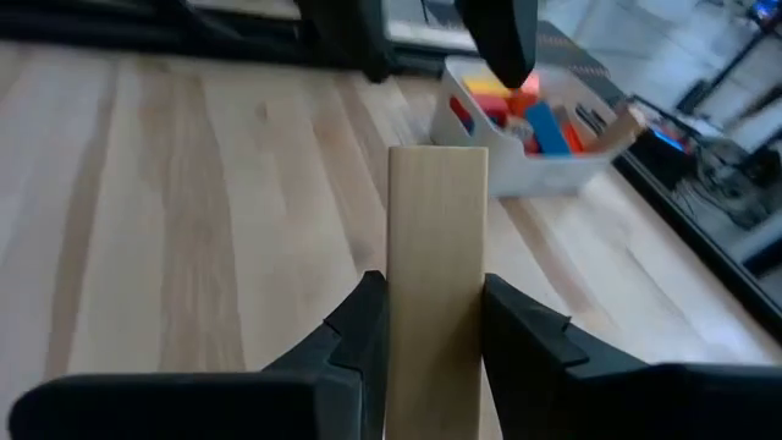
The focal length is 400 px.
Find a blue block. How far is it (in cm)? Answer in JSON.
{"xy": [539, 115], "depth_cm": 41.3}
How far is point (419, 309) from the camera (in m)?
0.098
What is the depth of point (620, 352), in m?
0.063
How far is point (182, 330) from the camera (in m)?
0.242
